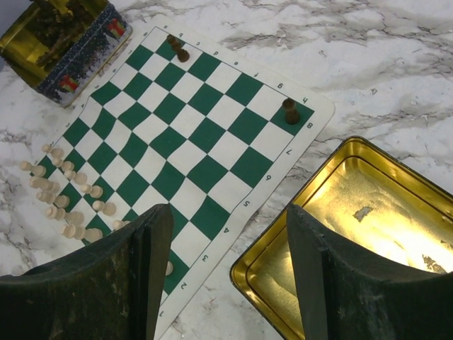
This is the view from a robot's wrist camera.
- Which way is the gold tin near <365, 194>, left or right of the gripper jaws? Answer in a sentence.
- To center on the gold tin near <365, 194>, the arm must translate right.
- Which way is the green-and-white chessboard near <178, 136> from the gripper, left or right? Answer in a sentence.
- To bring the tool in line with the green-and-white chessboard near <178, 136>, nudge it left.
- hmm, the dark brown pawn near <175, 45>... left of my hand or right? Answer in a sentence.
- To grasp the dark brown pawn near <175, 45>, the jaws have to slide left.
